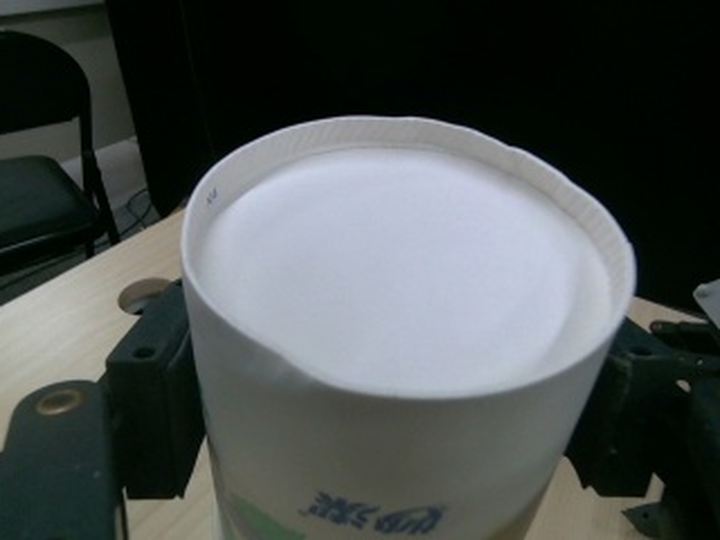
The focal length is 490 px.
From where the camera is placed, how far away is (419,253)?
0.07 meters

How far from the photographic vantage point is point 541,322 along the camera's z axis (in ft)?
0.22

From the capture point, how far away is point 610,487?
3.12 inches

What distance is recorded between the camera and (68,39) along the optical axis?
1385 millimetres

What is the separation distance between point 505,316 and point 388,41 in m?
0.83

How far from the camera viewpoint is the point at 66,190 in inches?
38.85

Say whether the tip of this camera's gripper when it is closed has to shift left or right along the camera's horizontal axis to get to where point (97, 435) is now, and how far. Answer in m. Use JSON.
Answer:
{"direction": "left", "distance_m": 0.033}

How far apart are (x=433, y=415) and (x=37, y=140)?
1.68 m

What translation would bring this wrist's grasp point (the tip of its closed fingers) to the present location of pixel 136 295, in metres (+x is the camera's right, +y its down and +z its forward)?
(-0.191, 0.014, 0.286)

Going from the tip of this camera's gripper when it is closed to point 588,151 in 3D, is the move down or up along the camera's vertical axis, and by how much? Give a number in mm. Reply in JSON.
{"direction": "up", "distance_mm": 172}

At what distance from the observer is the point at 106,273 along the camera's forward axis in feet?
1.38

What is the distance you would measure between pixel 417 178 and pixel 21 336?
0.38m

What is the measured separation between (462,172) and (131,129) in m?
1.85

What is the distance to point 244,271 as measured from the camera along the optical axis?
0.07m

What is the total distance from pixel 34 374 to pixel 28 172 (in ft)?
3.00

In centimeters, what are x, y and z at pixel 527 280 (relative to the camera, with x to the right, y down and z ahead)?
(2.4, 0.1, 7.2)

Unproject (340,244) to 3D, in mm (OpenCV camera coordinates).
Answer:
(-3, -4, 74)

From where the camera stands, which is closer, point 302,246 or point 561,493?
point 302,246

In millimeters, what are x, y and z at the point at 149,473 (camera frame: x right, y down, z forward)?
(-32, 31, 72)

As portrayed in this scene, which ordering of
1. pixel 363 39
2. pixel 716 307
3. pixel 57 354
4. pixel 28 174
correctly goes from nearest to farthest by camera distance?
pixel 716 307
pixel 57 354
pixel 363 39
pixel 28 174

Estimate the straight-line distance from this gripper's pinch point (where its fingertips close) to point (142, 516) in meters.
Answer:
0.23

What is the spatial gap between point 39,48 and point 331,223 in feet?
2.94

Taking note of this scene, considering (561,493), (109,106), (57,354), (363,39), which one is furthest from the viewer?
(109,106)

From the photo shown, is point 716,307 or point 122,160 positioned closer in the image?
point 716,307

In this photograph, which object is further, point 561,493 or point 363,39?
point 363,39

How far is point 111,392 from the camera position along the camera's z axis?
0.07m

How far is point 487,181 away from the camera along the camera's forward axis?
8.8 centimetres
